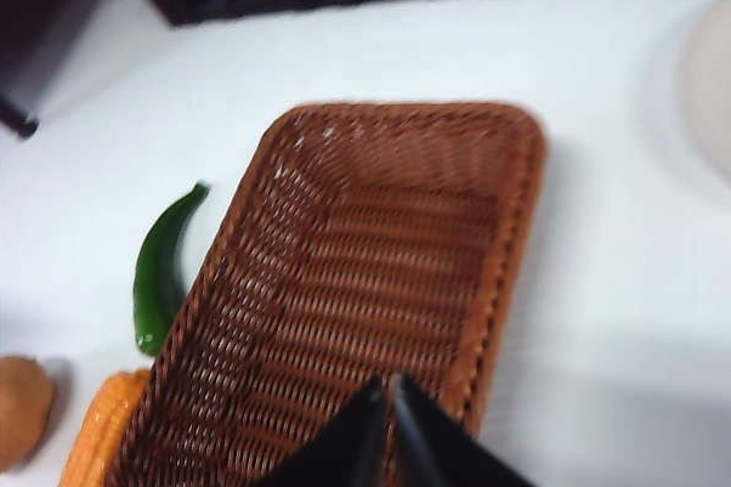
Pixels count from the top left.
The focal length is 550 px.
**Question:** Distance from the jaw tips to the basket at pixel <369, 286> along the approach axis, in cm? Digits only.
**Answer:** 23.0

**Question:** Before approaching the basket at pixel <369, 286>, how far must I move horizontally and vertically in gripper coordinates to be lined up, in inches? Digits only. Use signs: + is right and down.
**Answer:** [-0.6, 2.4]

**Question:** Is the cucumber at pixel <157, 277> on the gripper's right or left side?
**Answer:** left

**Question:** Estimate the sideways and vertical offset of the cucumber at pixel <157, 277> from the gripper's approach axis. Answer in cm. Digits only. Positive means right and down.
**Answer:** [-17.7, 7.4]

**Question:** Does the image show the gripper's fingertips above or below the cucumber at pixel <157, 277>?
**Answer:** below

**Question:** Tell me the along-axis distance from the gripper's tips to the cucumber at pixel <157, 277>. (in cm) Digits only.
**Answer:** 28.4

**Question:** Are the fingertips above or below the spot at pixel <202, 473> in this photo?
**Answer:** above

